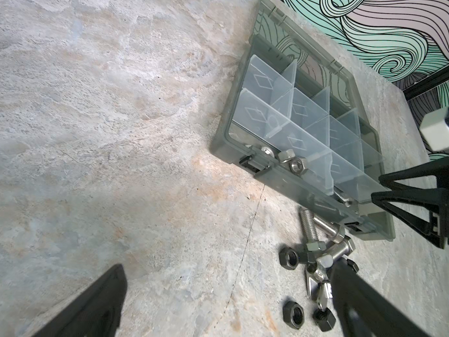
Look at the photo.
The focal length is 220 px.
Q: Swinging the camera left or right: which one points it more away from the silver nut at [297, 163]?
a. left
b. right
A: a
Q: Annotating this image, I draw a line starting at the gripper and ending at the black nut at [293, 310]. Does it head right or left?
a. right
b. left
A: a
